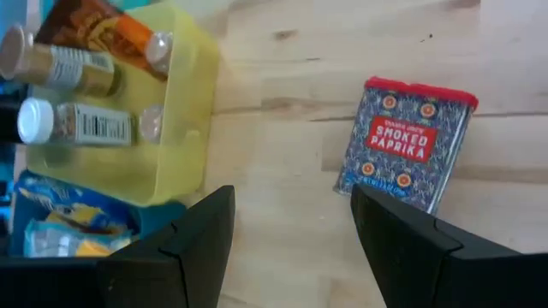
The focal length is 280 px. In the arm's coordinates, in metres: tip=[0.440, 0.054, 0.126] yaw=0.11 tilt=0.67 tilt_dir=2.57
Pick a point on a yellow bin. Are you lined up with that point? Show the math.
Yellow bin: pixel (184, 154)
Spot straight below the gripper: (357, 184)
Offset right in the image ≈ -0.167 m
Offset up in the image ≈ 0.022 m
Image right, in the arm's axes = (cos(yaw), sin(yaw)) = (cos(0.11), sin(0.11)) = (0.994, 0.110)
Image up, in the arm's axes = (-sin(yaw), cos(yaw)) = (-0.110, 0.994)
Move = offset right × image right + offset up × image up = -0.167 × (0.994, 0.110) + 0.022 × (-0.110, 0.994) = (-0.168, 0.003) m
New position = tip + move = (0.440, 0.054) + (-0.168, 0.003) = (0.272, 0.057) m
Length of the move = √((-0.168)² + 0.003²) = 0.168 m
Lined up (within 0.02 m)? 0.168 ≥ 0.02, so no
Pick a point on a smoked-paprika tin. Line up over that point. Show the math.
Smoked-paprika tin: pixel (407, 145)
Spot straight below the gripper: (357, 184)
Offset right in the image ≈ 0.030 m
Offset up in the image ≈ 0.025 m
Image right, in the arm's axes = (cos(yaw), sin(yaw)) = (cos(0.11), sin(0.11)) = (0.994, 0.110)
Image up, in the arm's axes = (-sin(yaw), cos(yaw)) = (-0.110, 0.994)
Move = offset right × image right + offset up × image up = 0.030 × (0.994, 0.110) + 0.025 × (-0.110, 0.994) = (0.027, 0.028) m
New position = tip + move = (0.440, 0.054) + (0.027, 0.028) = (0.467, 0.082) m
Length of the move = √(0.027² + 0.028²) = 0.039 m
Lined up before moving (within 0.02 m)? 0.039 ≥ 0.02, so no
